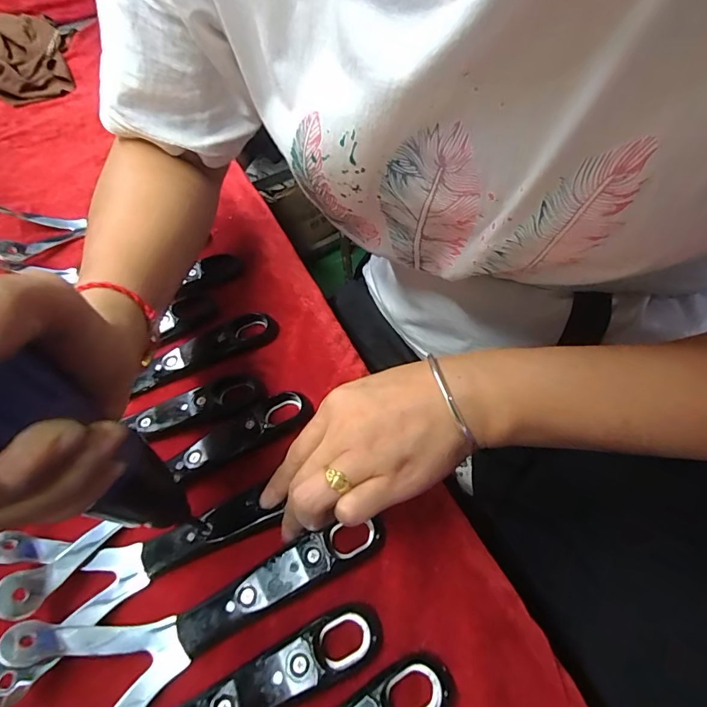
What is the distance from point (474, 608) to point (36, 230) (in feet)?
1.771

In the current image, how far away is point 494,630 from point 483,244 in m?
0.205

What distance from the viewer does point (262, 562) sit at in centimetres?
26.0

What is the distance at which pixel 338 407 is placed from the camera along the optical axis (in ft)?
0.784

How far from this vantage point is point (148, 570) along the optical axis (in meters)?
0.267

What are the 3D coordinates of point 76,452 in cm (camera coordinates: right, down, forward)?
(-9.8, 3.5, 15.5)

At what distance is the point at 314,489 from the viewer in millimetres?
214

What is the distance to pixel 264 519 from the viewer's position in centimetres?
27.2

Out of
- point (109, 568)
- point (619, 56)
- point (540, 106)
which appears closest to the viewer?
point (619, 56)

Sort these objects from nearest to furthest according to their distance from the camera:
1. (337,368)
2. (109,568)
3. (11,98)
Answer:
(109,568), (337,368), (11,98)

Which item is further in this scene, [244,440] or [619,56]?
[244,440]

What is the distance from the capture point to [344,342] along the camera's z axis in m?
0.363

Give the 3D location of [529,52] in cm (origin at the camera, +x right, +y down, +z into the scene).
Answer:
(6.1, -10.5, 15.4)

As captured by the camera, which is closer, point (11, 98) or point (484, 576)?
point (484, 576)

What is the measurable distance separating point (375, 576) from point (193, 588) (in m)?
0.107

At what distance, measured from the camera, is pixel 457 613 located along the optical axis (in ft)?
0.801

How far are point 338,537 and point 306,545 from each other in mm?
22

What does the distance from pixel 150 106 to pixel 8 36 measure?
0.659m

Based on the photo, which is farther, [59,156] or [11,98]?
[11,98]

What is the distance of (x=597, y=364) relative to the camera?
227 millimetres

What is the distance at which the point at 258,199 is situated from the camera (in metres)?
0.469

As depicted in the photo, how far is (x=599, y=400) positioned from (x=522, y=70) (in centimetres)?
15.1

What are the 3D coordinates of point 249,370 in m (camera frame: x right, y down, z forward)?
(-0.081, 0.013, 0.341)
